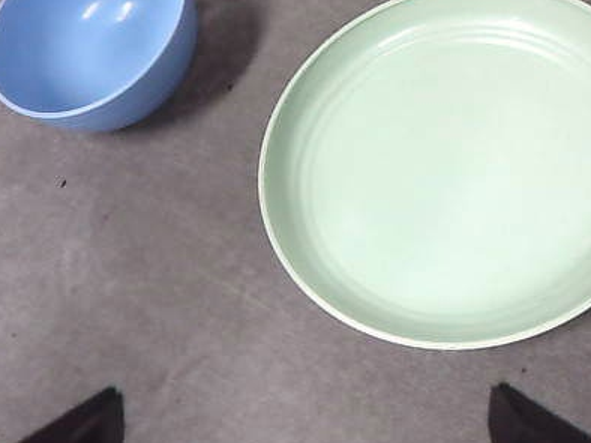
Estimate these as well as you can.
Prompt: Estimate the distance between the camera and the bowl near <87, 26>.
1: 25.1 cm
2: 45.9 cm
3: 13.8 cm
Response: 2

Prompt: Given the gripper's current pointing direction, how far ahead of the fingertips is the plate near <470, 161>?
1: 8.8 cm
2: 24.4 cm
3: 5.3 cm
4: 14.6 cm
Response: 2

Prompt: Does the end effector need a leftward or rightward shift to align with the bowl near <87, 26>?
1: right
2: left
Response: 2

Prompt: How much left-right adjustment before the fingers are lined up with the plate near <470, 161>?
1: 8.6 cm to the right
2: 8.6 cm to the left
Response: 1

